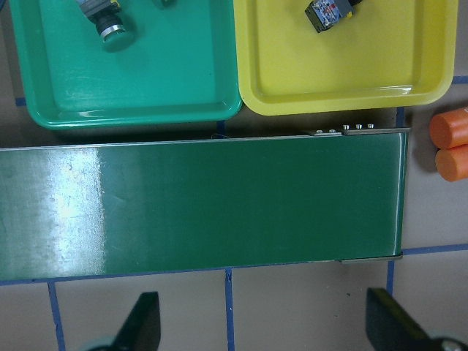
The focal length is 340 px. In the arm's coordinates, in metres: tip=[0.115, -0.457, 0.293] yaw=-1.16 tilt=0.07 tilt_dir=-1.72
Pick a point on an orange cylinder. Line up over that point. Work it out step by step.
Orange cylinder: at (449, 126)
Going straight down, the gripper lands at: (234, 197)
Error right in the image ≈ 0.271 m
Error up in the image ≈ 0.074 m
Image right, in the arm's axes = (cos(yaw), sin(yaw)) = (cos(-1.16), sin(-1.16)) = (0.399, -0.917)
Image up, in the arm's axes = (-sin(yaw), cos(yaw)) = (0.917, 0.399)
Move = error right × image right + error up × image up = 0.271 × (0.399, -0.917) + 0.074 × (0.917, 0.399) = (0.176, -0.219) m
New position = tip + move = (0.115, -0.457) + (0.176, -0.219) = (0.291, -0.676) m
Distance to move = √(0.176² + (-0.219)²) = 0.281 m
Already lined up (within 0.02 m)? 0.281 ≥ 0.02, so no
